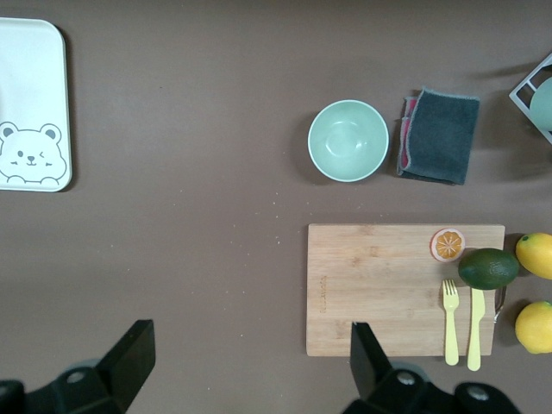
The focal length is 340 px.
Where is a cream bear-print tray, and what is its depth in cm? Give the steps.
Location: (35, 146)
Opposite edges: (35, 20), (35, 191)
Size in pixels = 191 - 20 = 171 px
Physical size ~ 26.9 cm
Distance from the camera = focal length * physical size / size in pixels = 340 * 26.9 / 171 = 53.5 cm
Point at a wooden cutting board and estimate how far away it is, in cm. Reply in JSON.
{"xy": [376, 275], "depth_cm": 56.8}
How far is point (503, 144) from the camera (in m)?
0.547
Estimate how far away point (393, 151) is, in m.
0.551
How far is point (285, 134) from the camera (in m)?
0.548
